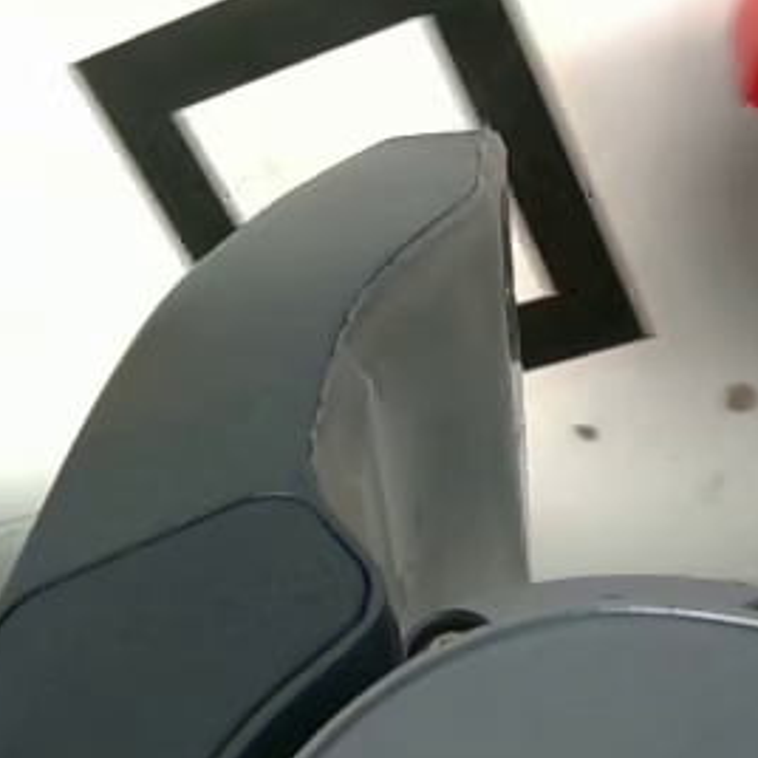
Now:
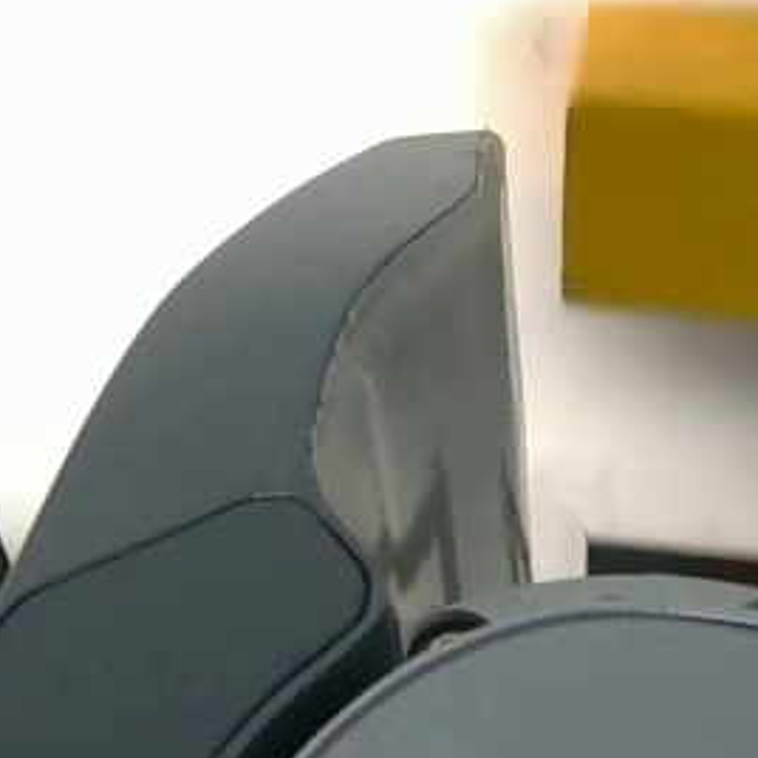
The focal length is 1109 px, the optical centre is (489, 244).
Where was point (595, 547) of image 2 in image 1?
[84, 74]
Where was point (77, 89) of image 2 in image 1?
out of view
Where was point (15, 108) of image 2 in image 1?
out of view
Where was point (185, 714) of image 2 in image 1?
on the gripper
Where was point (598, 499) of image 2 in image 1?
[44, 3]
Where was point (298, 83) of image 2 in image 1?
out of view
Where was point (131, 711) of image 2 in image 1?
on the gripper
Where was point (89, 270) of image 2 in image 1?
out of view
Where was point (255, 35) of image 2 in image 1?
out of view
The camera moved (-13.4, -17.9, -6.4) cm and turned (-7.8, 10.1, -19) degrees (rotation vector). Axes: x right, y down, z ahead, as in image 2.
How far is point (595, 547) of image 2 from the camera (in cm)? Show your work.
Match in image 1: (84, 74)
Lens distortion: small
With the camera's turn undone = (84, 74) rotated by (7.8, -10.1, 19) degrees = (-57, -278)
Parallax in y = -278 - 547 = -825 px
Pixels from centre = -278 - 244 = -522 px
Depth = (focal length * move down - pixels from centre * move ahead) / parallax = (1109 * (-17.9) - (-522) * (-6.4)) / (-825) = (-19851.1 - 3340.8) / (-825) = -23191.9 / (-825) = 28.1 cm
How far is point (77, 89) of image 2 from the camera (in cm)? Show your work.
Match in image 1: out of view, so can't triangulate
Depth by eye: about 23.2 cm
